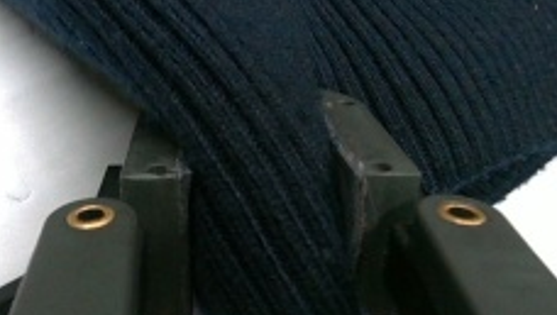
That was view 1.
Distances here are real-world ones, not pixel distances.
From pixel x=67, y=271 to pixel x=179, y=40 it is 4.8 centimeters.
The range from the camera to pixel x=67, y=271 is 6.3 centimeters.
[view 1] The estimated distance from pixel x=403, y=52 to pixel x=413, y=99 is 1.1 centimeters.
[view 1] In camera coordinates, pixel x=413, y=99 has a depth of 12.0 centimeters.
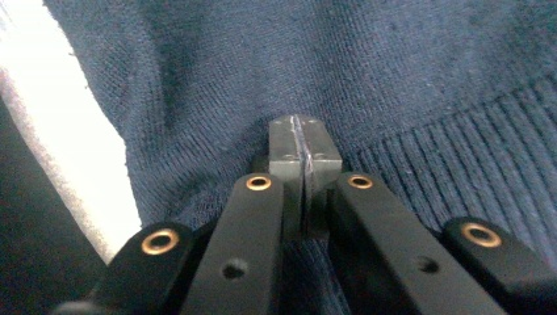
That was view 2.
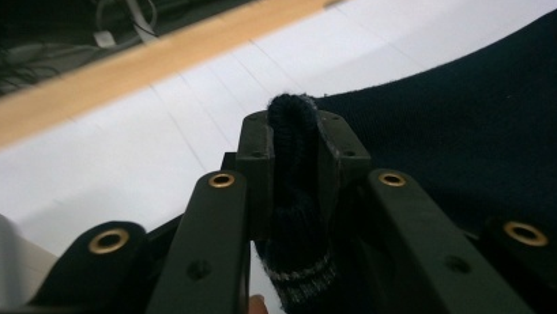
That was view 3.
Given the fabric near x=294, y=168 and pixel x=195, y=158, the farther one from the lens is pixel x=195, y=158.
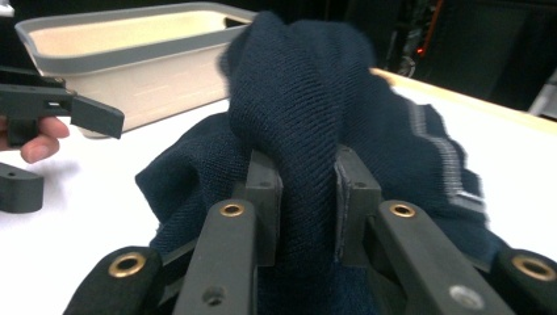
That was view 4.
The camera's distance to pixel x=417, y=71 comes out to 176.5 centimeters.
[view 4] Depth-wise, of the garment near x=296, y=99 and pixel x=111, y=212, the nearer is the garment near x=296, y=99.
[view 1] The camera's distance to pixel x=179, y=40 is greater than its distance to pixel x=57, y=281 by 3.3 centimeters.
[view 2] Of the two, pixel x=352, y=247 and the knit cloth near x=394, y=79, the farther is the knit cloth near x=394, y=79.
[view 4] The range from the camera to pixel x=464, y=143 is 30.2 centimeters.
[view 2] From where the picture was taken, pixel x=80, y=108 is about 16.7 centimeters away.
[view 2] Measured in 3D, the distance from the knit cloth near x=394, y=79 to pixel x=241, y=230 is 11.0 centimeters.
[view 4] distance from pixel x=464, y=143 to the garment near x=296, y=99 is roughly 28.4 centimeters
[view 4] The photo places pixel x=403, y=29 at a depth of 165.4 centimeters.
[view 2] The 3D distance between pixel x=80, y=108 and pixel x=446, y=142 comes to 19.6 centimeters.
